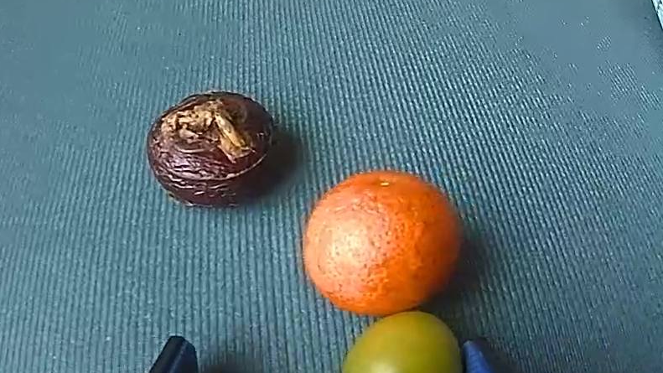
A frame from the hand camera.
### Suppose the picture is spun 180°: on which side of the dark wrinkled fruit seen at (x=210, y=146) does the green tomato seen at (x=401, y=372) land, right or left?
Left.

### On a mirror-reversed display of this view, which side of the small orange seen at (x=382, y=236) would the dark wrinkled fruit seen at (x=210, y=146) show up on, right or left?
Right.

